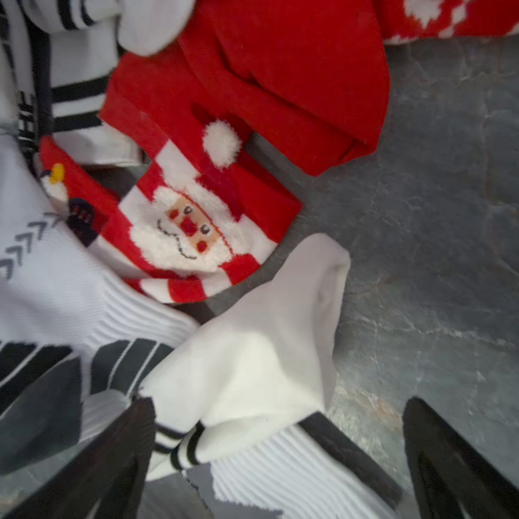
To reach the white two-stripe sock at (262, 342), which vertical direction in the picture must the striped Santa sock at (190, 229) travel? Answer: Down.
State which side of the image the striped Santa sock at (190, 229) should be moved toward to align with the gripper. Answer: Right.
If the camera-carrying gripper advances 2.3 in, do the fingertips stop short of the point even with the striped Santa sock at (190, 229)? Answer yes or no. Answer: Yes.
